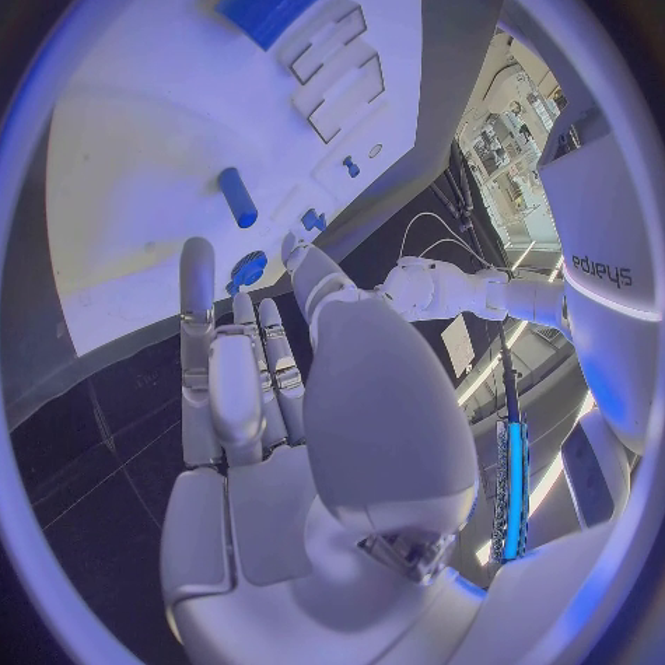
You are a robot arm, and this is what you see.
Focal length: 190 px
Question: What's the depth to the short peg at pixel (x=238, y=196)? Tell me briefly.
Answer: Around 10.5 cm.

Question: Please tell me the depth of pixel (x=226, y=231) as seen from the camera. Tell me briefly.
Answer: About 17.2 cm from the camera.

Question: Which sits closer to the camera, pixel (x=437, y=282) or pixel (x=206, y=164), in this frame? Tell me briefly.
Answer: The nearer one is pixel (x=206, y=164).

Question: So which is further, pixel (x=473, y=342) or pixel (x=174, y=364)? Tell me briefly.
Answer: Looks like pixel (x=473, y=342).

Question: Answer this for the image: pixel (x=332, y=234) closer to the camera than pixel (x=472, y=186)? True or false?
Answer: True

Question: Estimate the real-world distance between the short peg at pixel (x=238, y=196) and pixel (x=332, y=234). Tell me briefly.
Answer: 34.1 cm

